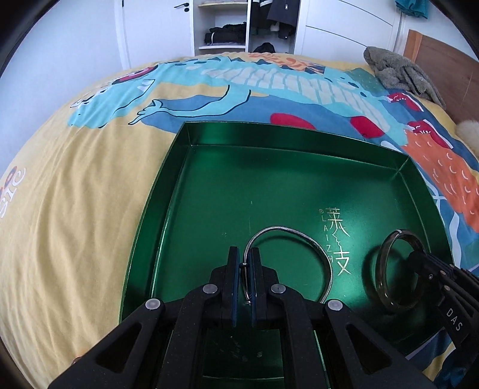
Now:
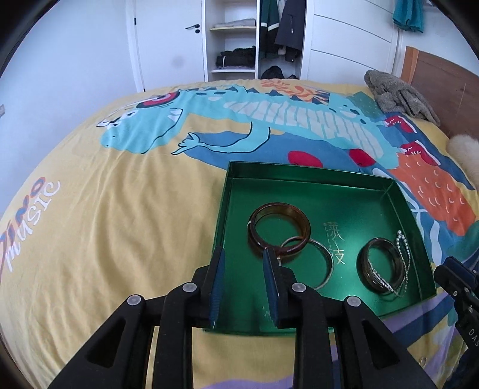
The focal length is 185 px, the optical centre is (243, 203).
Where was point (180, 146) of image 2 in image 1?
[138, 114]
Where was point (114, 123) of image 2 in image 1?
[86, 102]
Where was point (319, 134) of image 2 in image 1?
[312, 98]
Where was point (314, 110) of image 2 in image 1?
[306, 78]
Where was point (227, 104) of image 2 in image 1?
[205, 70]
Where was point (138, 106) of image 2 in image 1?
[113, 83]
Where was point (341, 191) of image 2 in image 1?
[343, 165]
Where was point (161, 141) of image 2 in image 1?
[122, 112]
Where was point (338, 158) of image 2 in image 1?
[336, 124]
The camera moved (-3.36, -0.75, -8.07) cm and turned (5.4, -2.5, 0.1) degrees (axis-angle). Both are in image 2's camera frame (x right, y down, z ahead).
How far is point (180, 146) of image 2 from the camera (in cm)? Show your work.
Match in image 1: (138, 114)
Lens distortion: too large to triangulate
Depth by eye ≈ 34.5 cm
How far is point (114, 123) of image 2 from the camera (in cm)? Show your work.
Match in image 1: (86, 102)
Lens distortion: too large to triangulate
Depth by eye ≈ 48.2 cm
